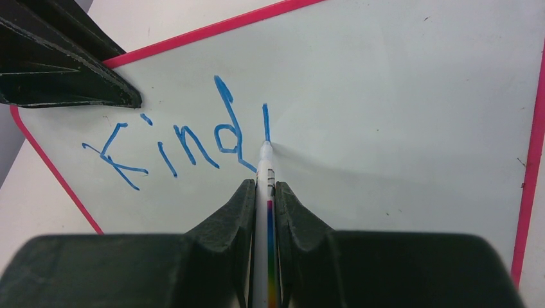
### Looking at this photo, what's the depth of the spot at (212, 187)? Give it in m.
0.214 meters

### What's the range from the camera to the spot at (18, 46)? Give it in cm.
15.8 centimeters

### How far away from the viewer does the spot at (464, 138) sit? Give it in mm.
161 millimeters

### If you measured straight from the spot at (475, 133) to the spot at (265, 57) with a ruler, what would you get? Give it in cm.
12.8 centimeters

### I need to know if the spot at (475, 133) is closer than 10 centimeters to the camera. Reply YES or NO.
NO

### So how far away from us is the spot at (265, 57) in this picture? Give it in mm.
159 millimeters

